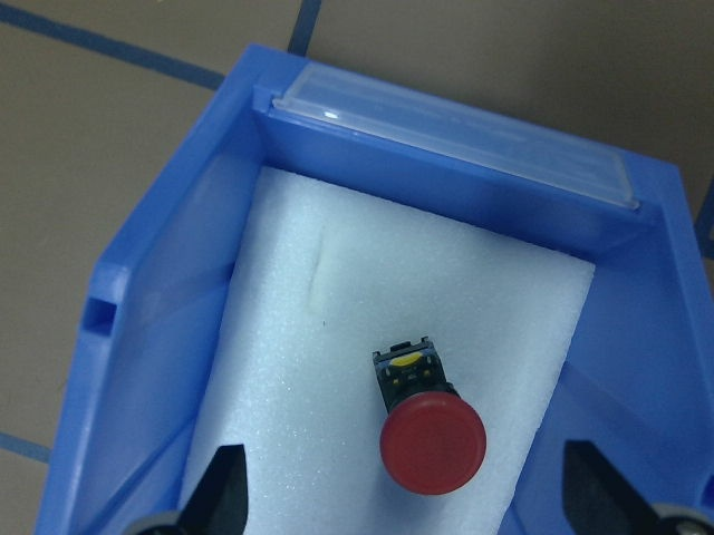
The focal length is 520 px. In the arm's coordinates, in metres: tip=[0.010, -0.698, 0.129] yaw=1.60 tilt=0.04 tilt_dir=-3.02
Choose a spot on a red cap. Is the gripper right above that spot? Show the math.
Red cap: at (432, 443)
Spot straight below the gripper: (396, 426)
Gap right in the picture ≈ 0.013 m
Gap up in the picture ≈ -0.006 m
Picture right, in the arm's axes = (cos(yaw), sin(yaw)) = (cos(1.60), sin(1.60)) = (-0.029, 1.000)
Picture up, in the arm's axes = (-sin(yaw), cos(yaw)) = (-1.000, -0.029)
Move = gap right × picture right + gap up × picture up = 0.013 × (-0.029, 1.000) + (-0.006) × (-1.000, -0.029) = (0.006, 0.013) m
New position = tip + move = (0.010, -0.698) + (0.006, 0.013) = (0.016, -0.685) m
Length of the move = √(0.006² + 0.013²) = 0.014 m
Lined up (within 0.02 m)? 0.014 < 0.02, so yes
